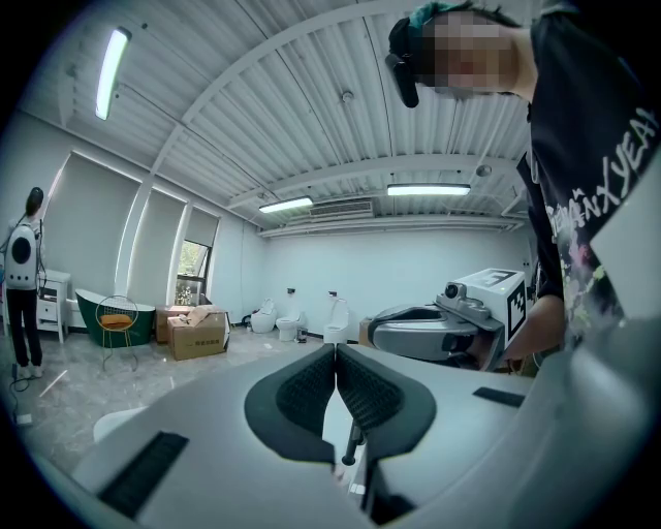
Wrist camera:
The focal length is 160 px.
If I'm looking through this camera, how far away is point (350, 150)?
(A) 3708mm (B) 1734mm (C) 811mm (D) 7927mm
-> (B) 1734mm
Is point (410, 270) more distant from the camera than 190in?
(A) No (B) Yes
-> (A) No
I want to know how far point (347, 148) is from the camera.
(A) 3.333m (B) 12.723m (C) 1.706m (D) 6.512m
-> (C) 1.706m
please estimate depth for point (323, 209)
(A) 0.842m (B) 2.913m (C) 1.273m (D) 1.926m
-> (B) 2.913m
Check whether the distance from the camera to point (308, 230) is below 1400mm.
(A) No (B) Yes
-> (A) No
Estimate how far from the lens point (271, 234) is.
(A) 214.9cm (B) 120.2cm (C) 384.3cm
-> (C) 384.3cm
